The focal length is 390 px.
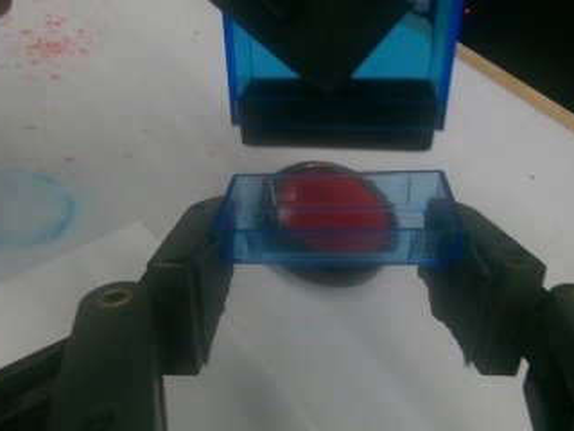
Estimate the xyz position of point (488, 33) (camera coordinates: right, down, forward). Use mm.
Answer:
(793, -716, 1502)

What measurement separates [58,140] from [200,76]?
99mm

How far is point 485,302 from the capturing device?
7.1 centimetres

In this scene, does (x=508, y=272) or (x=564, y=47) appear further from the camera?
(x=564, y=47)

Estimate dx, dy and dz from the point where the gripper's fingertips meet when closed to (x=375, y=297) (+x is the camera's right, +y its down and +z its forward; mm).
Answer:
(28, 30, 62)

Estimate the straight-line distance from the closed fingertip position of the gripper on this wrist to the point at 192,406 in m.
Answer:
0.073

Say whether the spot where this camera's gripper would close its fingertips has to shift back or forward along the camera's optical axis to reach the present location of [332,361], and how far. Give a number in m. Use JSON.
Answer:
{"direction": "forward", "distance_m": 0.038}

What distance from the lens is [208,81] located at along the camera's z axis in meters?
0.253

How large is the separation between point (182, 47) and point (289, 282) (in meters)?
0.194

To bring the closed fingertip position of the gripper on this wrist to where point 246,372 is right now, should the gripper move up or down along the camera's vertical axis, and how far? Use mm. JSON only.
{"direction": "down", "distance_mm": 50}

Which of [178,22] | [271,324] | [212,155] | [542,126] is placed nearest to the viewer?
[271,324]

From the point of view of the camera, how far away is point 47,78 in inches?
8.65

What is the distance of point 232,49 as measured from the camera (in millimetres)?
85

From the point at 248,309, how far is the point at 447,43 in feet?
0.380

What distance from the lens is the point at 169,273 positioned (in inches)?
2.73

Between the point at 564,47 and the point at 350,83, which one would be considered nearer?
the point at 350,83

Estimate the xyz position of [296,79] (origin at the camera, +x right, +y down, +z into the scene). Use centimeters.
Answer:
(0.2, -3.1, 9.0)

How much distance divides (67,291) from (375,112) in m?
0.127

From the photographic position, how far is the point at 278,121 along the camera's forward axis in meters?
0.091

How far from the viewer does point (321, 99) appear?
8.8 cm

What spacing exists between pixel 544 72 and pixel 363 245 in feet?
5.517

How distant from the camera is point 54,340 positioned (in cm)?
13.3

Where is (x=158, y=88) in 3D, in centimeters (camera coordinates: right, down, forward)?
(-7.7, -7.6, 23.6)

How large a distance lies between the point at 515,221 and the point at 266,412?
188 mm

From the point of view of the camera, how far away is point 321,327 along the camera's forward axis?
159 millimetres

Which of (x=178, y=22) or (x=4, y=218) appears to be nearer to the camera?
(x=4, y=218)

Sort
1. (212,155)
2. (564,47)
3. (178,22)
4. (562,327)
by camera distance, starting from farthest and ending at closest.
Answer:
(564,47)
(178,22)
(212,155)
(562,327)
